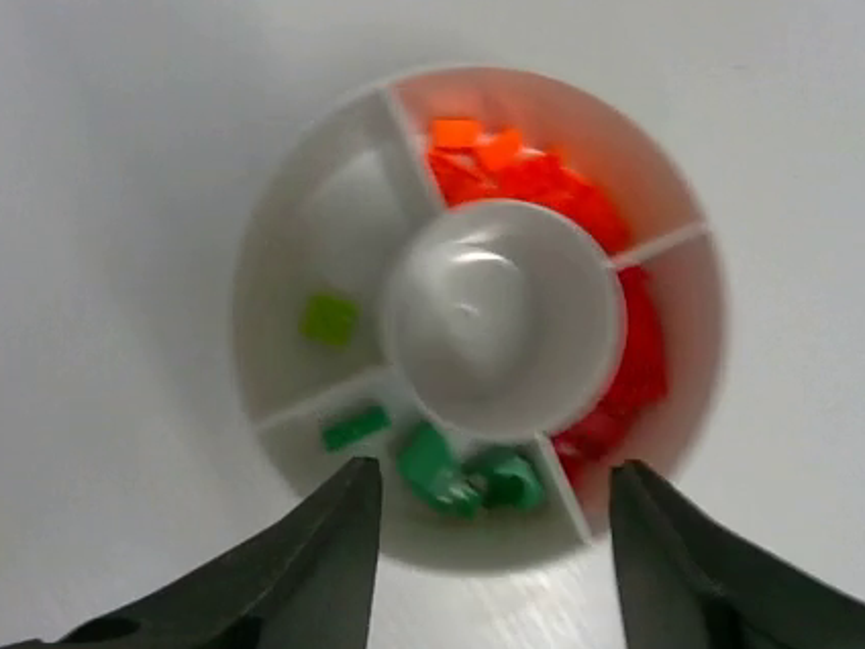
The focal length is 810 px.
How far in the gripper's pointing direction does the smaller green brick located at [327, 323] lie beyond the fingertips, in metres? 0.114 m
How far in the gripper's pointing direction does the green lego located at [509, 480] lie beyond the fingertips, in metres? 0.065 m
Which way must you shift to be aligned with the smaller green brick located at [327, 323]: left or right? left
